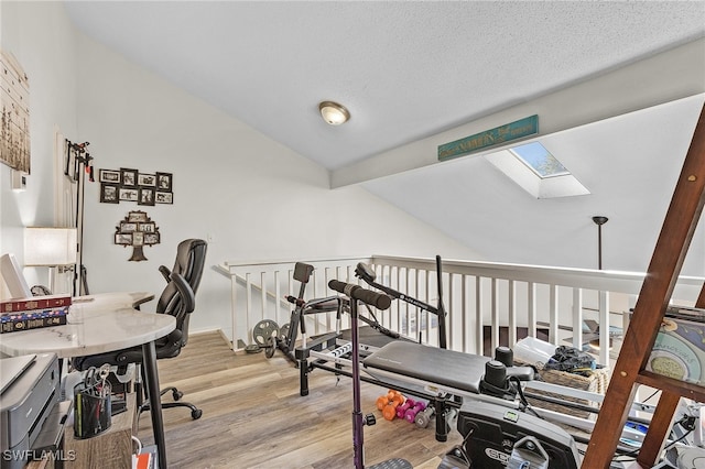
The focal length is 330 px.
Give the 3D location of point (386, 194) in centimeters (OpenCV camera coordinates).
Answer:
(49, -59, 488)

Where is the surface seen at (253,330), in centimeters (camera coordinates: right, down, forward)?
(-96, 94, 326)

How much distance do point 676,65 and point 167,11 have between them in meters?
3.35

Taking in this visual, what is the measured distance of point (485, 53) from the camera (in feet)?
6.56

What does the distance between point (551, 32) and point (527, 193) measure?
1838 millimetres

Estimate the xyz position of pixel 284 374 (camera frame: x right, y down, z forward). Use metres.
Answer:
(-0.55, 1.13, 2.70)

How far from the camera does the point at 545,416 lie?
5.19 feet

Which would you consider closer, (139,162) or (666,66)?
(666,66)

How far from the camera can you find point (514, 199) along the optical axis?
3488 millimetres

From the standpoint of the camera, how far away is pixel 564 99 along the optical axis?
2.04 meters

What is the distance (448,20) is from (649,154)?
5.50ft

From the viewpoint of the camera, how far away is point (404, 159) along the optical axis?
336 cm

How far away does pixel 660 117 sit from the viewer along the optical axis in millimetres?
2014

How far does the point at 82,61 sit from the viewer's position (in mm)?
3443

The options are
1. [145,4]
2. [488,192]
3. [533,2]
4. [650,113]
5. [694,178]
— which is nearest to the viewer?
[694,178]

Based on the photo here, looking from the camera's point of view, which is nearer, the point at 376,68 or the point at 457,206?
the point at 376,68

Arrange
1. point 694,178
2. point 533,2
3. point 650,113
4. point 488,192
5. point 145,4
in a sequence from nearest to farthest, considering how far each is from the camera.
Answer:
point 694,178, point 533,2, point 650,113, point 145,4, point 488,192

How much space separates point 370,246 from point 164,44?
11.3 ft

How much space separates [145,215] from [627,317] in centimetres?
428

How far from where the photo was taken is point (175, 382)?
260cm

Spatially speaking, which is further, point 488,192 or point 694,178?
point 488,192

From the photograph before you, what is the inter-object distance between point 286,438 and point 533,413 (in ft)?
4.20

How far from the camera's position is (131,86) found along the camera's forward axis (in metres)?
3.68
